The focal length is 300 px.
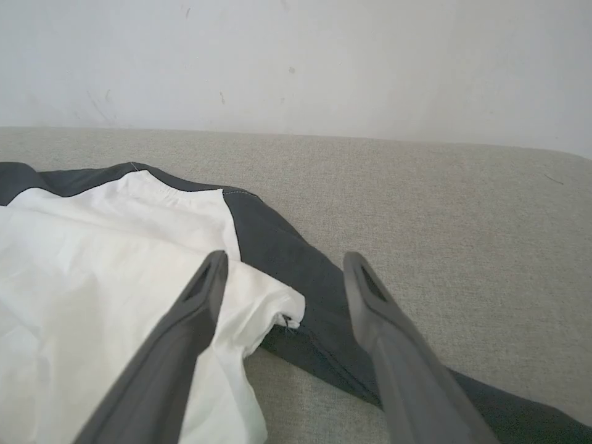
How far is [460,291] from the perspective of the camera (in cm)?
22.9

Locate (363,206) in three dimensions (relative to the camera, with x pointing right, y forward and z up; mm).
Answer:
(64, 295, 14)

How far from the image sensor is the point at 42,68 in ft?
1.748

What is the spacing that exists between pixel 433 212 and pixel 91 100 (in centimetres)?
64.2

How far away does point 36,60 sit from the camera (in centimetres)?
52.4

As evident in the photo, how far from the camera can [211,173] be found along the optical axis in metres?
0.336

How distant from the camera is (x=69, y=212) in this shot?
267mm

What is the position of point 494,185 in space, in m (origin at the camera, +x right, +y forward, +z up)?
(0.212, 0.331, 0.039)

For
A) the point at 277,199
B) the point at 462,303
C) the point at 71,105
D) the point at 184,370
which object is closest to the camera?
the point at 184,370

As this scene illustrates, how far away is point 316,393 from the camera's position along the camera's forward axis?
0.182m

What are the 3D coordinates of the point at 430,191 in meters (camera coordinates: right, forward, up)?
(0.137, 0.318, 0.031)

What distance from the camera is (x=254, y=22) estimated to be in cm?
43.8

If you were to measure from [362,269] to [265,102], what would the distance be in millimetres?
489

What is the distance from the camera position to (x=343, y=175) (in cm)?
33.6

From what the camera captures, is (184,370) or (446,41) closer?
(184,370)

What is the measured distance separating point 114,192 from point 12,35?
0.484 meters

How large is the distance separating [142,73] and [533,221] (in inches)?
23.79

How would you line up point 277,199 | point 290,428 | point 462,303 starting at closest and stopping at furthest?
point 290,428
point 462,303
point 277,199

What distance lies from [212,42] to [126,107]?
23.4cm

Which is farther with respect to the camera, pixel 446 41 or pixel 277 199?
pixel 446 41

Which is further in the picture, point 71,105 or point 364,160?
point 71,105

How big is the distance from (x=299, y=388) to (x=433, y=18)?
18.51 inches

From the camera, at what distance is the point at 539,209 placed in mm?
303
